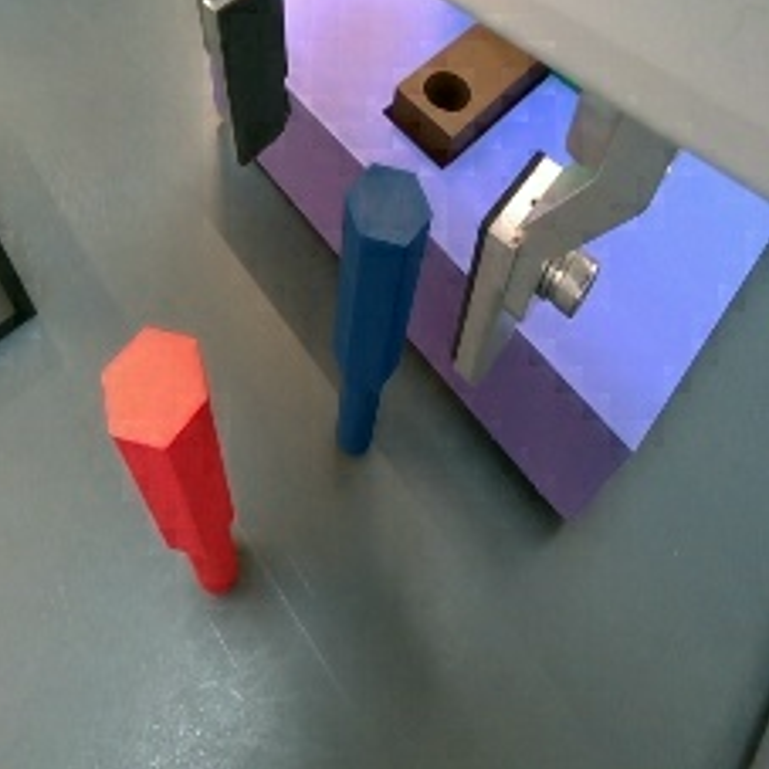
[request] wondering how long the red peg @ (157, 391) is
I need it in cm. Number only.
[reply] 5.5
[request] Would you say the red peg @ (157, 391) is wider than 0.83 centimetres?
[reply] Yep
